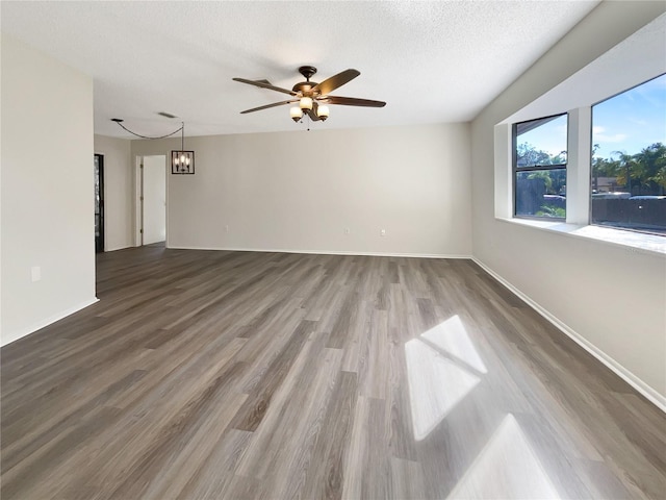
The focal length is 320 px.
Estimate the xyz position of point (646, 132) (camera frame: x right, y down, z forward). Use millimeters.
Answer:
(2381, -888, 2457)

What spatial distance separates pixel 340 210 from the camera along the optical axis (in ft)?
22.0

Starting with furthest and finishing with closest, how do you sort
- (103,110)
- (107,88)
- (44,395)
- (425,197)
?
(425,197), (103,110), (107,88), (44,395)

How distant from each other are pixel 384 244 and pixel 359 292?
2.74 m

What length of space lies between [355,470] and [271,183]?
248 inches

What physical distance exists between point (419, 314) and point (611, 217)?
6.22ft

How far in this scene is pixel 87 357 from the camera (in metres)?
2.35

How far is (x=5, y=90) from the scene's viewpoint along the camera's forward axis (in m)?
2.61

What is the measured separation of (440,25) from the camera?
260 centimetres

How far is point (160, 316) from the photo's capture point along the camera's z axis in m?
3.19

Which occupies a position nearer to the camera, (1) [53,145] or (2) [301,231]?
(1) [53,145]

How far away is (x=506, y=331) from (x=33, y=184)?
14.2 feet

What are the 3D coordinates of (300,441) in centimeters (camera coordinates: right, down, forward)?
(-15, 89, 152)

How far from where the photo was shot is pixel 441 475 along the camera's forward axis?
132 centimetres

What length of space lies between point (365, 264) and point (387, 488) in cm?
462

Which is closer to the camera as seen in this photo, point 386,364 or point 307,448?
point 307,448

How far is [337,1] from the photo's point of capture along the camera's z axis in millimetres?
2305

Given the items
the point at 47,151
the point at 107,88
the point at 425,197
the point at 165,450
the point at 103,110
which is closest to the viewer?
the point at 165,450

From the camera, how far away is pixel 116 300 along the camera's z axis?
3705mm

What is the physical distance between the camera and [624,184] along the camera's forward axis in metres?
2.71

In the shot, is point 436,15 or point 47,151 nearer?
point 436,15

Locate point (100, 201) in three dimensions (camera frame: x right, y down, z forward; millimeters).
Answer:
(-5101, -1061, 7102)

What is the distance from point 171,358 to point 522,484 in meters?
2.19
